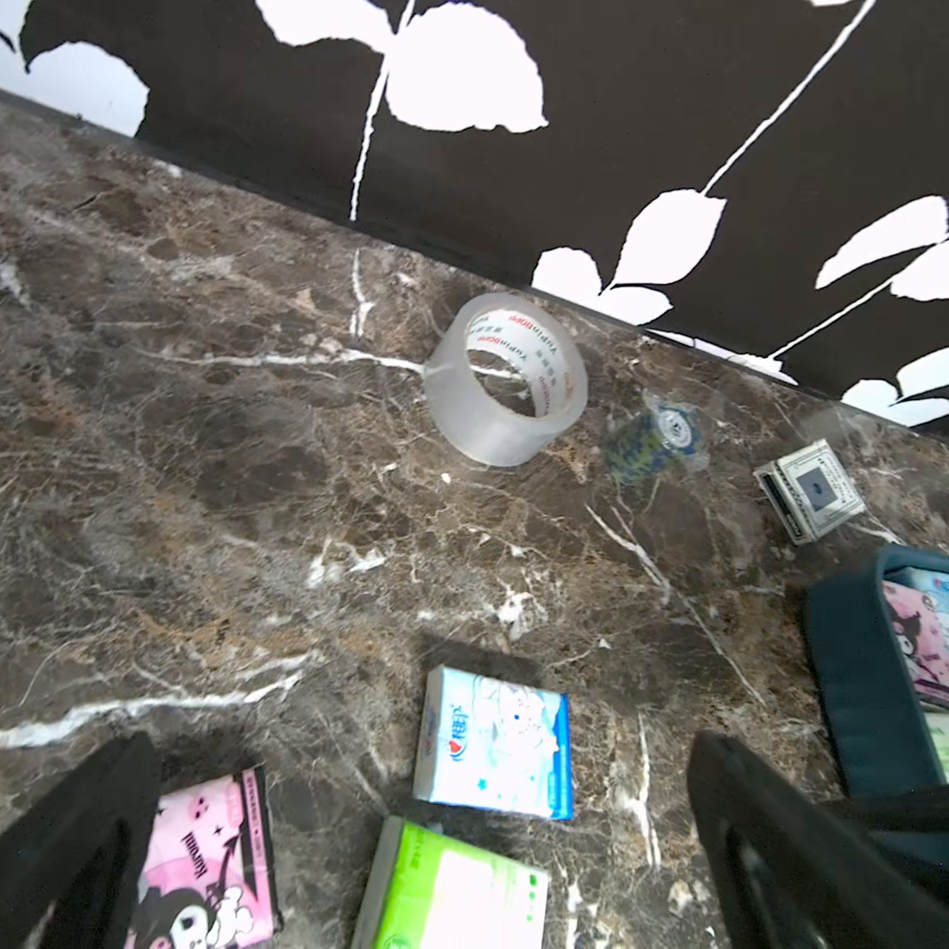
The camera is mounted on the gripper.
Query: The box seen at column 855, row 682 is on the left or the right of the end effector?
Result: right
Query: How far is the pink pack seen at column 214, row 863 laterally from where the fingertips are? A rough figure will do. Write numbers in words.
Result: left: seventy-nine millimetres
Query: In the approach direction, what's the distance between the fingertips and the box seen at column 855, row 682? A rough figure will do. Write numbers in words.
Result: one hundred ninety millimetres
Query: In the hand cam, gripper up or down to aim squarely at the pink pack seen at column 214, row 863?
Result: down
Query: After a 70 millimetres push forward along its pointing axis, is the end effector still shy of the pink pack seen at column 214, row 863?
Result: nope
